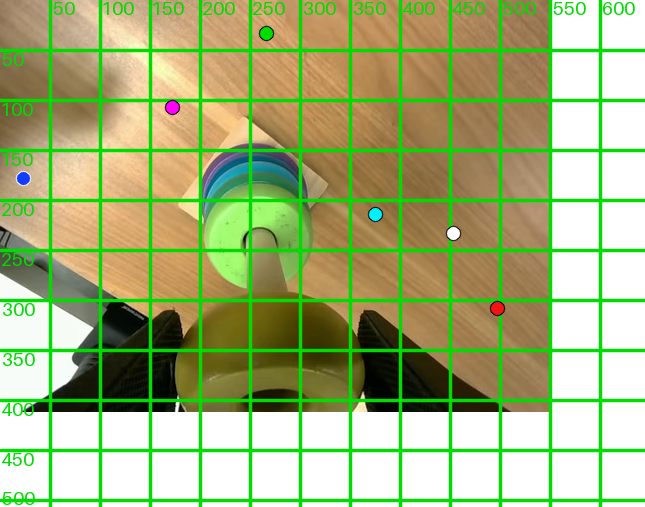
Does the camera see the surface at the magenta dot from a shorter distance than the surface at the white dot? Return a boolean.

true

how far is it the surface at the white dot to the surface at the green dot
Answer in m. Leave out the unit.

0.232

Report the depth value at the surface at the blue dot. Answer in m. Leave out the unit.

0.257

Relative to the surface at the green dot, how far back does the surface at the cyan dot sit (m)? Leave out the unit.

0.047

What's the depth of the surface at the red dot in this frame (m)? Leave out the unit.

0.327

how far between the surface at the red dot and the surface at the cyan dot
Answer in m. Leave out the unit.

0.169

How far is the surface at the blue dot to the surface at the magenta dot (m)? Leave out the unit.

0.129

